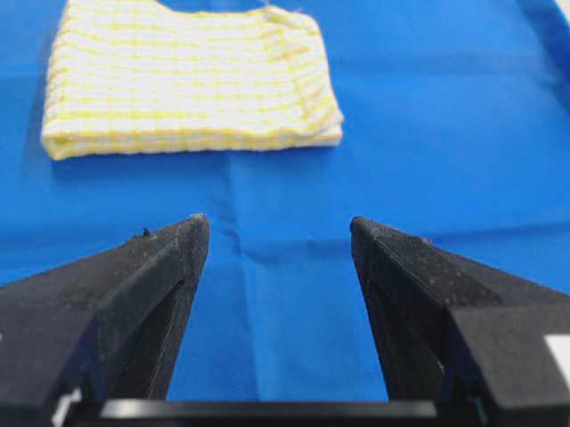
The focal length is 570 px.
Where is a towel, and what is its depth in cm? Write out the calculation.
Pixel: (147, 77)
Edge pixels: (47, 80), (328, 67)
Span in pixels = √((328 - 47)² + (80 - 67)²) = 281 px
Actual span ≈ 18.4 cm
Depth = focal length · actual span / span in pixels = 570 · 18.4 / 281 = 37.3 cm
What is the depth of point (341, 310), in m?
0.302
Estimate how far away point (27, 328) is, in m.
0.091
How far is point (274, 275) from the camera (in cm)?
31.0
